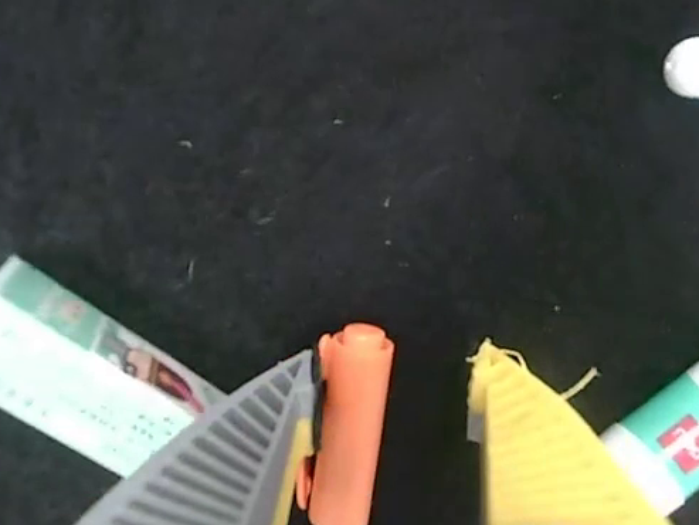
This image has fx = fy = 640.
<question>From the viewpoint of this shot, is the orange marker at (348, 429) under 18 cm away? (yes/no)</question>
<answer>Yes</answer>
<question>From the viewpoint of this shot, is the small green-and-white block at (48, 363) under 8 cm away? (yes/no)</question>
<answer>No</answer>
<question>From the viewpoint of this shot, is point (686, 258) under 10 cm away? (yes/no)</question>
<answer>No</answer>
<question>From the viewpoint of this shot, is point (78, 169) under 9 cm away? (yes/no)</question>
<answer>No</answer>
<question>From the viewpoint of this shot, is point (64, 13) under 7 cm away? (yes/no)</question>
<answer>No</answer>
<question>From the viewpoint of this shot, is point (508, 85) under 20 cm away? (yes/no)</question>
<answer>Yes</answer>
